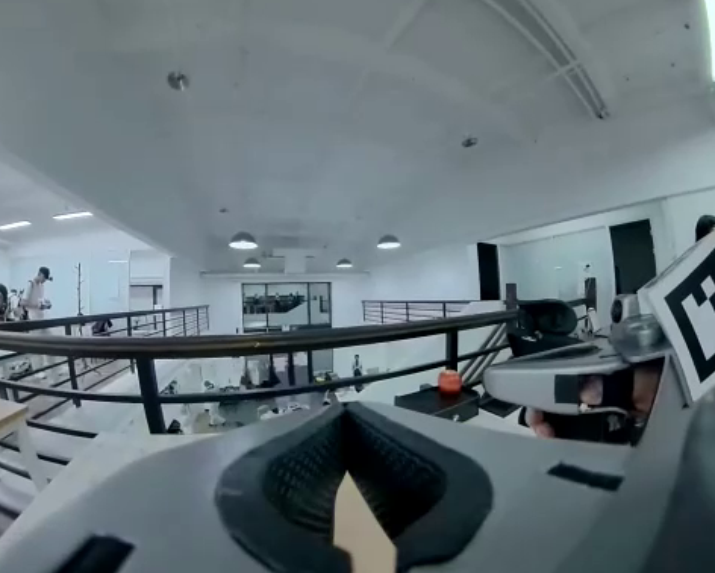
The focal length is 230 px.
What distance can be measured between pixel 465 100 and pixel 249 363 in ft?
26.269

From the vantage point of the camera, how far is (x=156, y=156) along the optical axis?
7.240 ft

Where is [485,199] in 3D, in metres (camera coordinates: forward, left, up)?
(3.977, -2.454, 1.661)

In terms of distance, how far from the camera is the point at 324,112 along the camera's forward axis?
2.651 metres

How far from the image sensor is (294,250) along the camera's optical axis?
6.426 m

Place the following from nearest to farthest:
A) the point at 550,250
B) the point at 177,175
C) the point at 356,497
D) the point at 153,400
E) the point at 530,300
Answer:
the point at 356,497 < the point at 153,400 < the point at 530,300 < the point at 177,175 < the point at 550,250

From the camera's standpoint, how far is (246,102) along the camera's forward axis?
7.202 ft

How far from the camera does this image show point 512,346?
1062mm

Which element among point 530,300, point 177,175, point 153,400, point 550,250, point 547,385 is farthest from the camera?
point 550,250

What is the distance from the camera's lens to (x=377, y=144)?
11.130 ft

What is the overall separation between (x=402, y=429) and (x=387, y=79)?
3.335 metres

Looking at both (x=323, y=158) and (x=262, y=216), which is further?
(x=262, y=216)

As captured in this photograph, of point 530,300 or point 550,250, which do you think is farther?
point 550,250

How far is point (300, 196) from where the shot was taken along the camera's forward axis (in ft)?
14.695

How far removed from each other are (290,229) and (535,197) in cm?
534.4

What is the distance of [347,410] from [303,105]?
3435 mm

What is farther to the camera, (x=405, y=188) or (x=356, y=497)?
(x=405, y=188)

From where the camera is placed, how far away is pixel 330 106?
2565mm

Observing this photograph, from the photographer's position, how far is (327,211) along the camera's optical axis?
5.228 meters

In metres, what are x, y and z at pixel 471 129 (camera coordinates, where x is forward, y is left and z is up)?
(3.018, -1.812, 2.442)

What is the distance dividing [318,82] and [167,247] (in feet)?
12.172

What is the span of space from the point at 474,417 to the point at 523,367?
661 millimetres

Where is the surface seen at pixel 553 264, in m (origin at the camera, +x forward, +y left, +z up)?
(4.300, -4.377, 0.502)
